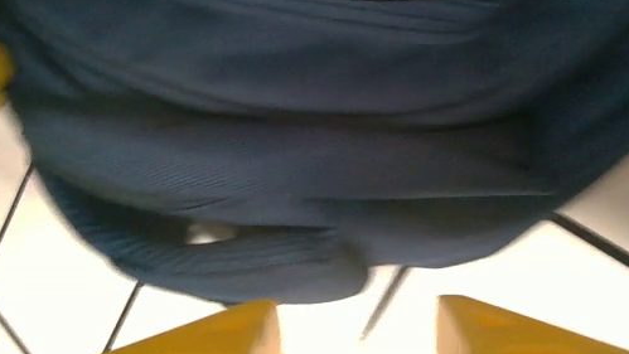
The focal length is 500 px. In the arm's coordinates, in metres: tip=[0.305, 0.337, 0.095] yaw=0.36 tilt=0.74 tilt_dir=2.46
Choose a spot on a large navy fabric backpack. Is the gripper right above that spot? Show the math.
Large navy fabric backpack: pixel (340, 53)
Spot straight below the gripper: (457, 276)
Gap right in the picture ≈ -0.009 m
Gap up in the picture ≈ 0.057 m
Picture right, in the arm's axes = (cos(yaw), sin(yaw)) = (cos(0.36), sin(0.36)) = (0.936, 0.352)
Picture up, in the arm's axes = (-sin(yaw), cos(yaw)) = (-0.352, 0.936)
Move = gap right × picture right + gap up × picture up = -0.009 × (0.936, 0.352) + 0.057 × (-0.352, 0.936) = (-0.028, 0.050) m
Goal = tip + move = (0.305, 0.337) + (-0.028, 0.050) = (0.277, 0.387) m
Length of the move = √((-0.028)² + 0.050²) = 0.057 m
Lined up (within 0.02 m)? 0.057 ≥ 0.02, so no
